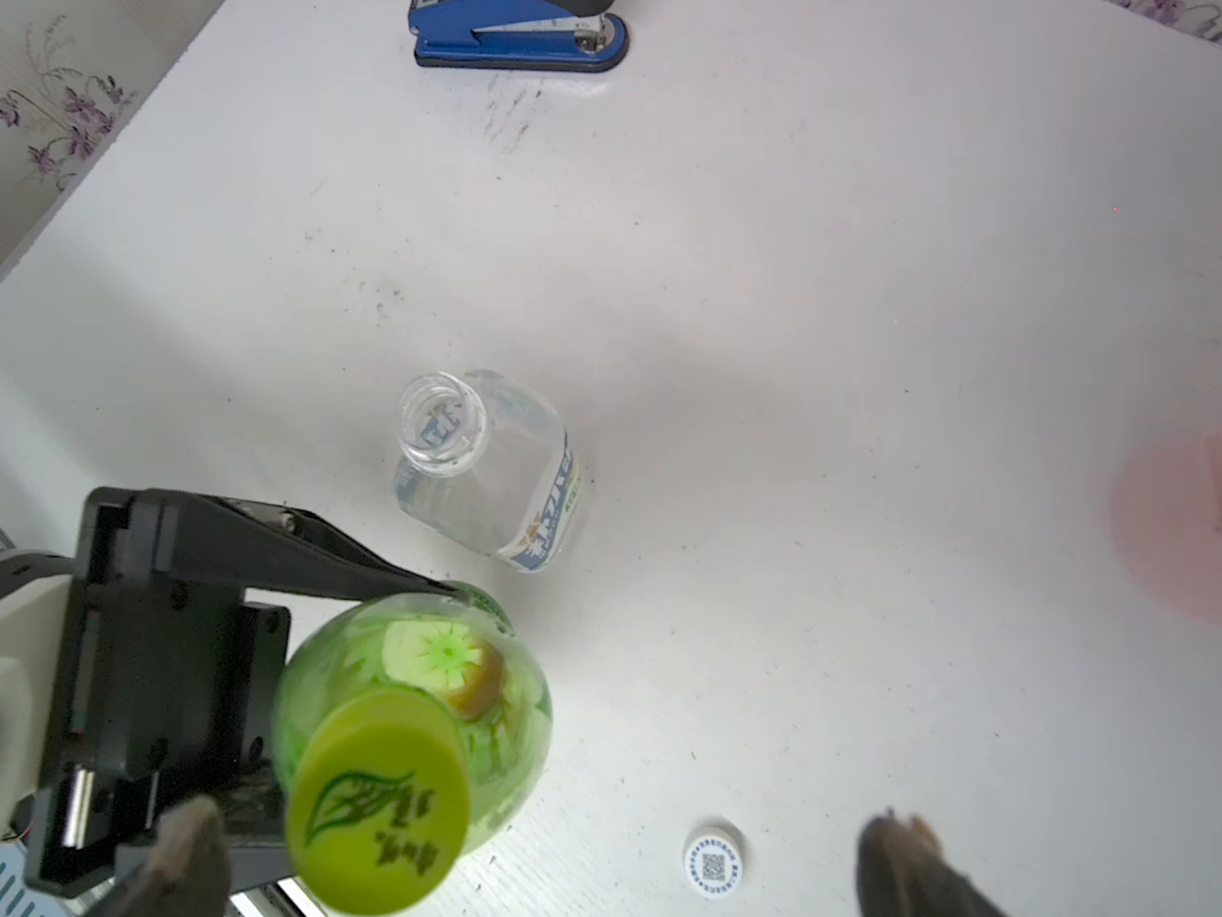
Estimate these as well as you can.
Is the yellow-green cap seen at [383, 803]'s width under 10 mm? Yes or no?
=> no
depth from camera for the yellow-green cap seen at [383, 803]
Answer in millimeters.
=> The depth is 101 mm.
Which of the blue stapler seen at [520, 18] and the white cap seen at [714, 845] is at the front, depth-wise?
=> The white cap is closer.
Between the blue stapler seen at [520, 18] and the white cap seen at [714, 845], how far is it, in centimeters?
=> 49.1 cm or so.
